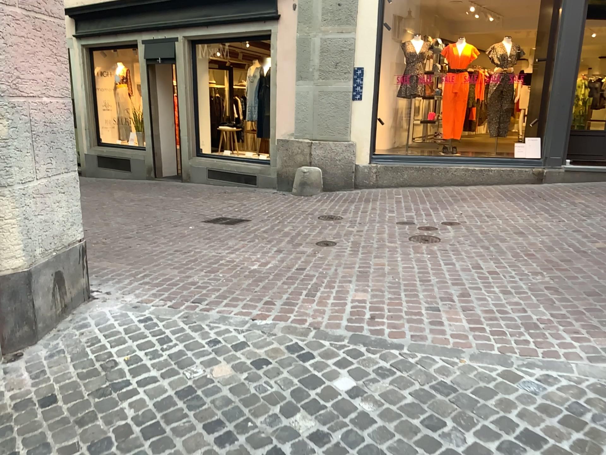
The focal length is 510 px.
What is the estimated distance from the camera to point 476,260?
13.5ft

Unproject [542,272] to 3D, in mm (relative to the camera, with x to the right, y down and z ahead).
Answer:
(1814, 332, 3762)

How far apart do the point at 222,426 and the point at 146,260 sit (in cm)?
250

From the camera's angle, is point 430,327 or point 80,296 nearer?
point 430,327

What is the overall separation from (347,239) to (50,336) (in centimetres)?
285

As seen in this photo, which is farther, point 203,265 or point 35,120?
point 203,265

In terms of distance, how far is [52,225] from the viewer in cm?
295

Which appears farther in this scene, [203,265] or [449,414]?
[203,265]

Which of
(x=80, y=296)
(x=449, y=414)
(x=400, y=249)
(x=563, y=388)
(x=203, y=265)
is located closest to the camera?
(x=449, y=414)

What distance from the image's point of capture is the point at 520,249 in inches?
173

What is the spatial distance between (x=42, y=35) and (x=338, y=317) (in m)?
2.31

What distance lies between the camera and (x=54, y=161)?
9.61 feet

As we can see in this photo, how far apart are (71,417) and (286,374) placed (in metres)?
0.97

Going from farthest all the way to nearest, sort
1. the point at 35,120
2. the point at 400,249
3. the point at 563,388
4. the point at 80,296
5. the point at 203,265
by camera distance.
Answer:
1. the point at 400,249
2. the point at 203,265
3. the point at 80,296
4. the point at 35,120
5. the point at 563,388

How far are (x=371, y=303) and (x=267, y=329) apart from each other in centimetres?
74

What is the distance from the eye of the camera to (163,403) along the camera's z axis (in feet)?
7.46

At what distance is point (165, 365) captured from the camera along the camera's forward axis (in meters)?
2.57

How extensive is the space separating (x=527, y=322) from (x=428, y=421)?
1.18 m

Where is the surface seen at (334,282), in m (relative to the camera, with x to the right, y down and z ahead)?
(0.26, 0.40, 3.70)

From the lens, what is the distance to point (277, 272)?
13.0 ft

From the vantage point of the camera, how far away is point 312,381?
238cm

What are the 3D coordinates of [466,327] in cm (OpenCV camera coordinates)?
(95, 56, 287)

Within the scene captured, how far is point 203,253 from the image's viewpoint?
453 cm
